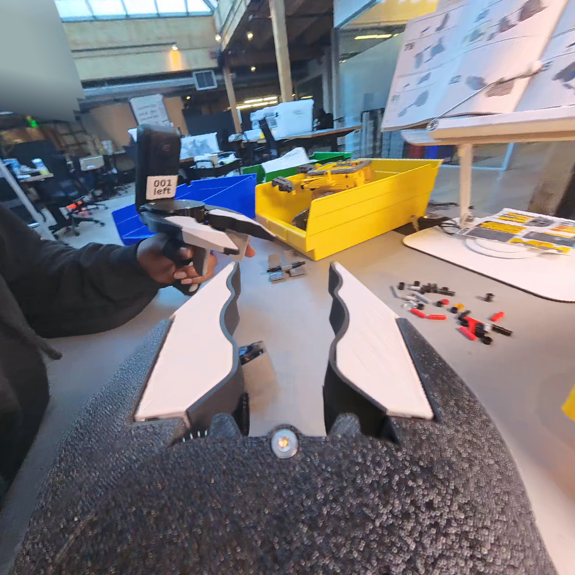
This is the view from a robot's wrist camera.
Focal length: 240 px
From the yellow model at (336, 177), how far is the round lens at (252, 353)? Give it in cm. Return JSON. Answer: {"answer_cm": 33.5}
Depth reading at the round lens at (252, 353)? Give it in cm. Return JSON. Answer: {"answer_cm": 21.2}
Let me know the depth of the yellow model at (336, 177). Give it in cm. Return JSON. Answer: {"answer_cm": 41.1}
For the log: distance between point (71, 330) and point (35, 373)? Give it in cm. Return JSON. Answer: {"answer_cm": 10.1}
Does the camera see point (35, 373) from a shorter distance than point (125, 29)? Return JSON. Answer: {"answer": true}
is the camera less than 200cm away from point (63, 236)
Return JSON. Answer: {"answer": false}
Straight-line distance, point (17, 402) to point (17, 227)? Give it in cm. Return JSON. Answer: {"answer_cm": 21.9}
